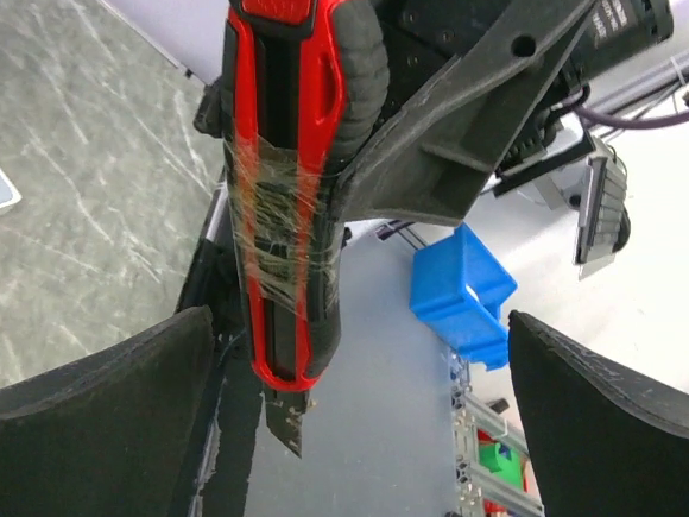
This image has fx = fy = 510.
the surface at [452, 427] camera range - 32 inches
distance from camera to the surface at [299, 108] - 5 inches
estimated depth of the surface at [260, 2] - 4 inches
